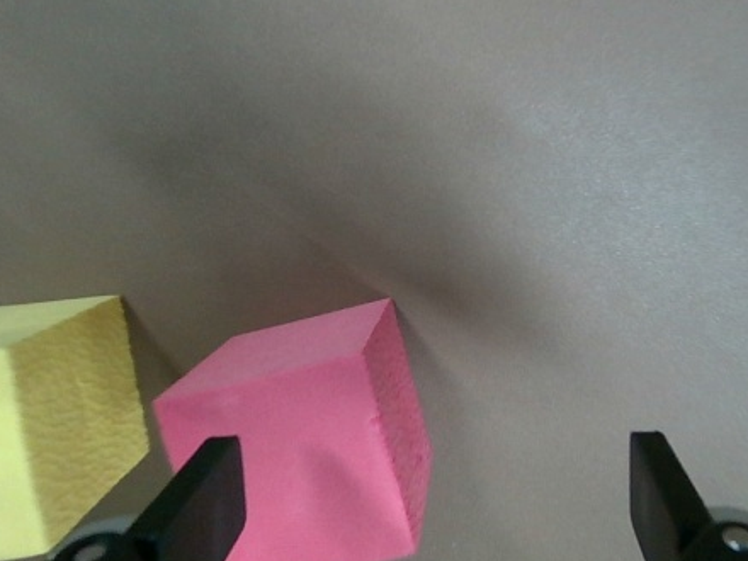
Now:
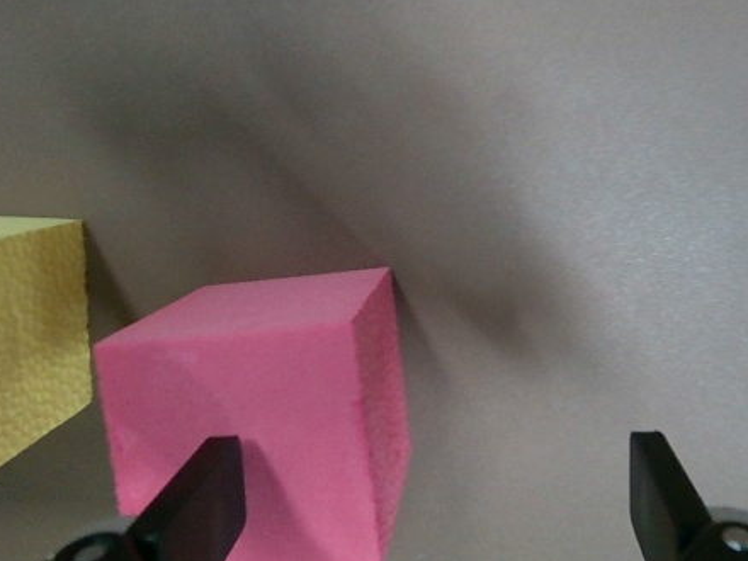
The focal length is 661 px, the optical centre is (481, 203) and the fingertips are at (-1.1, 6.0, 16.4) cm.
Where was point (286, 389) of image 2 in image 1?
[316, 416]
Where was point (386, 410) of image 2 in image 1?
[403, 421]
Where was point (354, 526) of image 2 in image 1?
[387, 520]
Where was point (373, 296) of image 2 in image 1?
[378, 326]
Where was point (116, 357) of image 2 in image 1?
[170, 409]
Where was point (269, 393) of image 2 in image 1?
[301, 421]
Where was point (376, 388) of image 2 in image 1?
[391, 404]
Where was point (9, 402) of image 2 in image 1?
[84, 459]
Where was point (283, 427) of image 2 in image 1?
[316, 448]
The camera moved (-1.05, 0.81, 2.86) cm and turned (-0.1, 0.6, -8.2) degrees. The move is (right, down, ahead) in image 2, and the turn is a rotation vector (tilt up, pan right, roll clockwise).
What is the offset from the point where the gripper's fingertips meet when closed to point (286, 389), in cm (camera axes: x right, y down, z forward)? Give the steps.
Match in image 1: (316, 416)
Lens distortion: small
With the camera's turn undone = (316, 416) rotated by (0.1, -0.6, 8.2) degrees = (280, 389)
Shift in x = 280 − 286 = -6 px, too small to triangulate
Depth ≈ 14.6 cm
Right of the camera = (x − centre x) × depth ÷ focal length = (286 − 481) × 14.6 ÷ 661 = -4.3 cm
Down from the camera = (y − centre y) × depth ÷ focal length = (389 − 203) × 14.6 ÷ 661 = 4.1 cm
Offset = (right, down, depth) − fingertips = (-4.3, 4.1, 14.6) − (-1.1, 6.0, 16.4) = (-3.2, -1.9, -1.8) cm
Would closing now pinch that exact spot? no
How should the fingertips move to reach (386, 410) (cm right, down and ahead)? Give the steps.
Match in image 1: (403, 421)
Lens distortion: small
With the camera's turn undone = (403, 421) rotated by (0.1, -0.6, 8.2) degrees = (366, 406)
Shift in x = 366 − 386 = -20 px
Pixels from centre = 366 − 481 = -115 px
Depth = (focal length × move right − pixels from centre × move ahead) ÷ shift = (661 × (-1.05) − (-115) × 2.86) ÷ (-20) = (-694.05 − (-328.9)) ÷ (-20) = -365.15 ÷ (-20) = 18.3 cm
Right of the camera = (x − centre x) × depth ÷ focal length = (386 − 481) × 18.3 ÷ 661 = -2.6 cm
Down from the camera = (y − centre y) × depth ÷ focal length = (410 − 203) × 18.3 ÷ 661 = 5.7 cm
Offset = (right, down, depth) − fingertips = (-2.6, 5.7, 18.3) − (-1.1, 6.0, 16.4) = (-1.5, -0.3, 1.9) cm
Would closing now pinch that exact spot? no
